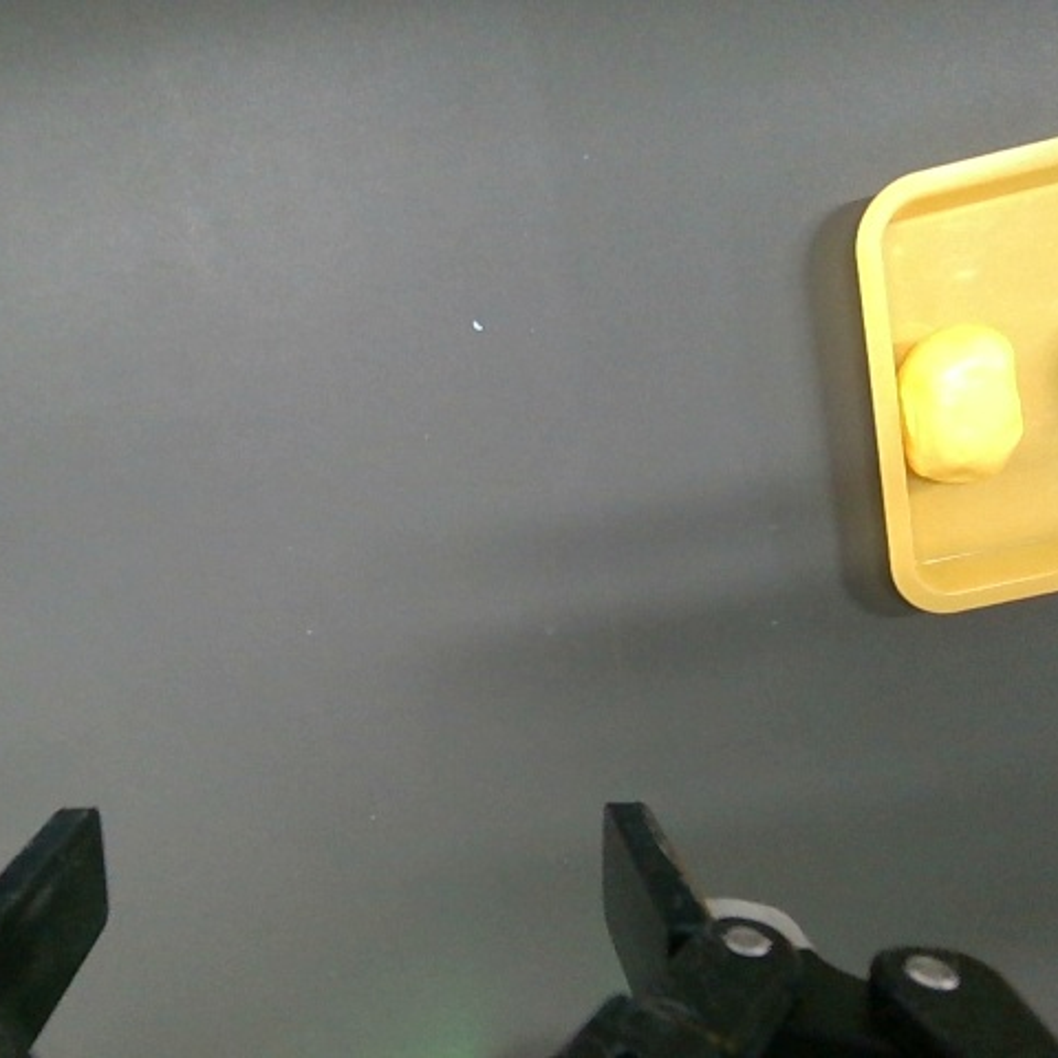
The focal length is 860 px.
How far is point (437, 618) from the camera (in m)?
0.564
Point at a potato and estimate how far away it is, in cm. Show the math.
Position in the image: (957, 402)
Edges: (951, 327), (968, 481)
Size in the image = √((968 − 951)² + (481 − 327)²) = 155 px
Real size ≈ 8.9 cm
Distance = focal length × real size ÷ size in the image = 860 × 8.9 ÷ 155 = 49.4 cm
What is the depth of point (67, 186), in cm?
50.7
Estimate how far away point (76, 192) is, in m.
0.508
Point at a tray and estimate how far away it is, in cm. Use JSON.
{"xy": [997, 580], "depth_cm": 52.6}
